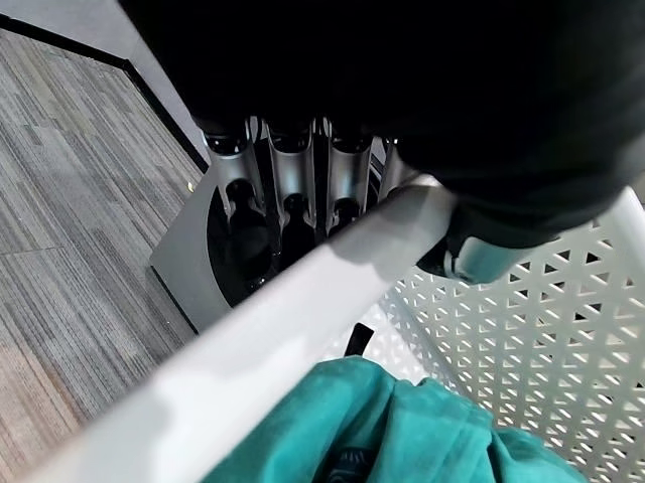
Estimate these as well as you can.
Checking: how far is pixel (137, 168) from my camera right now?
roughly 101.9 cm
Give me the range from the camera to pixel (47, 245).
roughly 69.0 cm
Do you think pixel (167, 194) or pixel (185, 283) is closer to the camera?
pixel (185, 283)
I'm wondering how far pixel (216, 310) is from pixel (47, 245).
roughly 38.6 cm
Answer this for the image: pixel (216, 310) closer to the camera than pixel (163, 404)? Return a boolean.
false
How much is the distance from pixel (167, 194) to pixel (137, 168)?
roughly 12.0 cm
